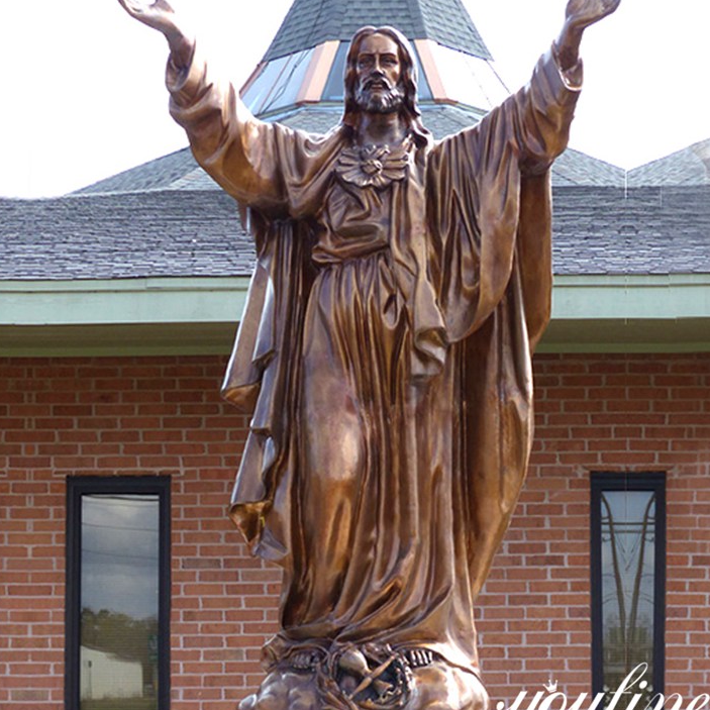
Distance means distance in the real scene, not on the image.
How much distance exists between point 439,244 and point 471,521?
82 cm

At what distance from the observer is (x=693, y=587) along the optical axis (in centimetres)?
2063

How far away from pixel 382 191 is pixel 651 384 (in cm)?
958

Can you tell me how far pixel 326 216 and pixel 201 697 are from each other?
9.23 metres

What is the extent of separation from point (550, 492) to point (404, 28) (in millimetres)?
7327

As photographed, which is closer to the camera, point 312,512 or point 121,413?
point 312,512

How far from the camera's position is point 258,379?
11755 millimetres

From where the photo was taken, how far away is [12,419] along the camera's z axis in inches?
836

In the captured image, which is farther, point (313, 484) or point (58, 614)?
point (58, 614)

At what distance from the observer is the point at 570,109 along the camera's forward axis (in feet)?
37.4

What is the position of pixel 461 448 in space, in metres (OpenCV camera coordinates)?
(0.31, 0.28, 11.71)

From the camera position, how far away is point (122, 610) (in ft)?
68.7

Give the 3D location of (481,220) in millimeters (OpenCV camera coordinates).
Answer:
(366, -389, 11586)

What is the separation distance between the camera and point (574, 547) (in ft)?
67.9

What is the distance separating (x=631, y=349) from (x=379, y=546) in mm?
9822

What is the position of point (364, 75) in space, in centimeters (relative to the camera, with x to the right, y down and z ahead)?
(3, -82, 1176)

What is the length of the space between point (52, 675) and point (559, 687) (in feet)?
8.64

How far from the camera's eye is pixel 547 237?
11.8m

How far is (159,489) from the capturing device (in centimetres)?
2109

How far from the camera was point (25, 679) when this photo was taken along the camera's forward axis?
20720mm

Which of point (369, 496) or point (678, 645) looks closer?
point (369, 496)
